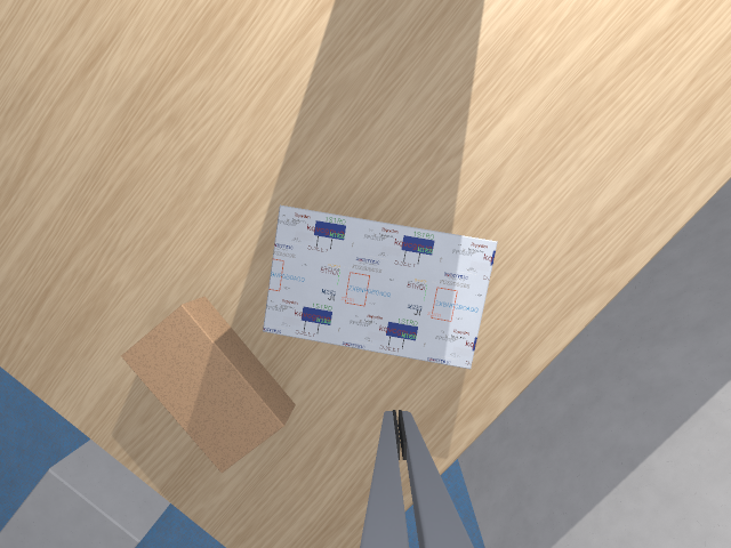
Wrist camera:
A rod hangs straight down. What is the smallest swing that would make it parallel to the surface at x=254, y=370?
About 0 degrees.
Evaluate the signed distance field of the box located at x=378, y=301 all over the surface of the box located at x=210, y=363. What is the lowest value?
About 37 mm.
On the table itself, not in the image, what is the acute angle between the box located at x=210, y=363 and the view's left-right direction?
About 51 degrees.
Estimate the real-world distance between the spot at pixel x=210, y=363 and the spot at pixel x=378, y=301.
About 140 mm.
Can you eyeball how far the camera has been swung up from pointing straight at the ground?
About 8 degrees.
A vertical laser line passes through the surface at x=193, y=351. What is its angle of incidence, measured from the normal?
About 0 degrees.
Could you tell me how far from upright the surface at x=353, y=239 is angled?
About 90 degrees.
